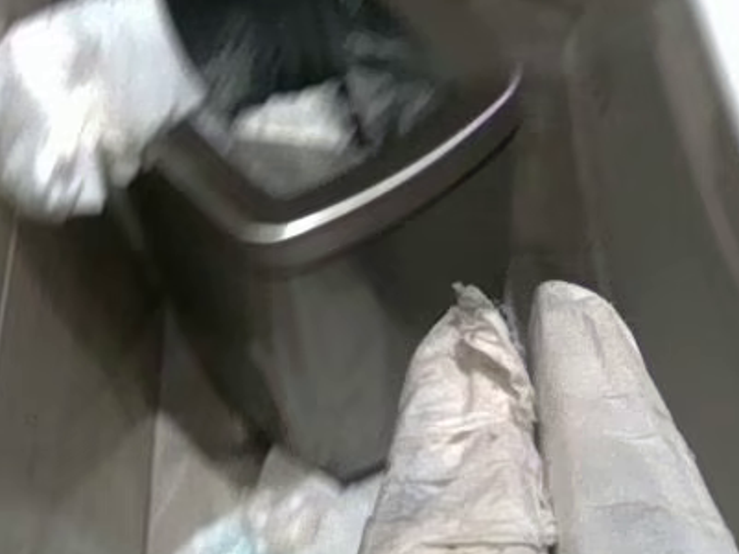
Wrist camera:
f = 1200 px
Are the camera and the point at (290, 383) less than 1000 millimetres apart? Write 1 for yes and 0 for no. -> 1
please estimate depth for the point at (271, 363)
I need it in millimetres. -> 682 millimetres.
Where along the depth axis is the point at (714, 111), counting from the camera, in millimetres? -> 453 millimetres.
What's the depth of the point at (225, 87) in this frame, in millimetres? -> 739 millimetres.
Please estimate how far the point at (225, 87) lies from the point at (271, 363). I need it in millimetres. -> 174 millimetres.
